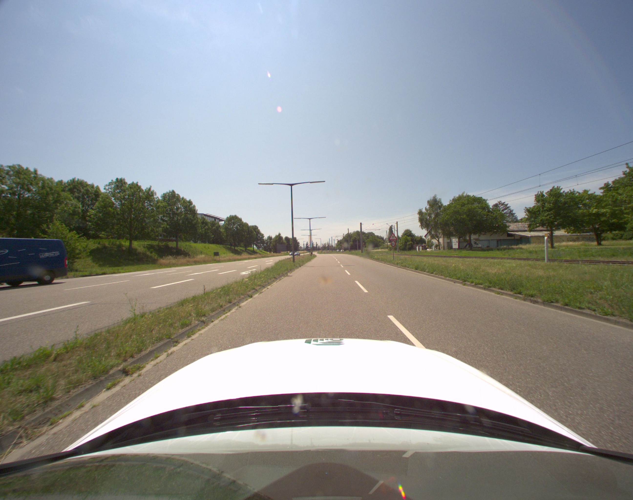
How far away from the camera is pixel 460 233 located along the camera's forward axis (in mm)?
53325

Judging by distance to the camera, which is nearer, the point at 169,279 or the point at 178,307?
the point at 178,307

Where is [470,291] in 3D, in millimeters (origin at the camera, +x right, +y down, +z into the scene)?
(5044, 1417, 7963)

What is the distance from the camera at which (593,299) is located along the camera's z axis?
5250 millimetres

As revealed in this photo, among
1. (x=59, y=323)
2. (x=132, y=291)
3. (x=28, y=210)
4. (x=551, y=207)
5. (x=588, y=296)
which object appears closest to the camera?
(x=59, y=323)

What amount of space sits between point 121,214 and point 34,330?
34.1 metres

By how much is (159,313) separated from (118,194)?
1375 inches

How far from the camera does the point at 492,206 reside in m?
44.0

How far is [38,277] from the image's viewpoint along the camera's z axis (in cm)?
1248

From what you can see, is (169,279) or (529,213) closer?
(169,279)

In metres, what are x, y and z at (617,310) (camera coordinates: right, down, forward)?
(5.79, 1.20, 4.63)

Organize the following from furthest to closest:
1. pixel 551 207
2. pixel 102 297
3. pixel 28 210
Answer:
pixel 551 207, pixel 28 210, pixel 102 297

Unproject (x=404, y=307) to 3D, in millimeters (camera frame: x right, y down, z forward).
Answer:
(2091, 1459, 5951)

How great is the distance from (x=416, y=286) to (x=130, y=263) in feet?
111

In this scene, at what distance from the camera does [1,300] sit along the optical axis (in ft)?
26.2

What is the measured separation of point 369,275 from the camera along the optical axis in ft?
42.8

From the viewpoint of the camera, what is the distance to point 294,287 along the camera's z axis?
960 centimetres

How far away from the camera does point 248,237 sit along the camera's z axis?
78396 millimetres

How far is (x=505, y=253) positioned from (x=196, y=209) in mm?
47834

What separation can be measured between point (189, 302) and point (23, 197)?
37036mm

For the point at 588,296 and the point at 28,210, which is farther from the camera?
the point at 28,210

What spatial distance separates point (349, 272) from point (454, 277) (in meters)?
6.22

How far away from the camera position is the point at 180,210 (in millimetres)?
40529
